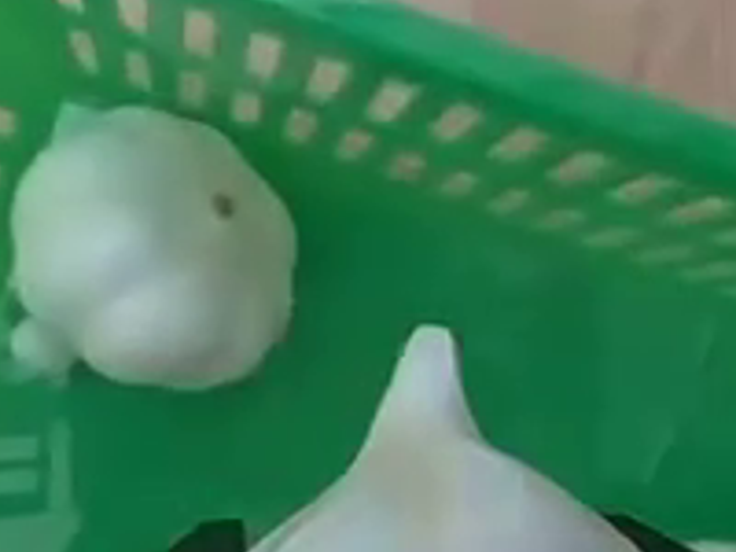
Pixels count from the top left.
The z-distance from the camera to the spot at (564, 237) is 16.3 centimeters.
The picture puts the spot at (200, 68) at a depth of 13.3 centimeters.
Looking at the spot at (366, 531) and the spot at (730, 465), the camera sits closer to the spot at (366, 531).
From the viewpoint of this photo, the spot at (697, 12) is 17.3 centimeters away.
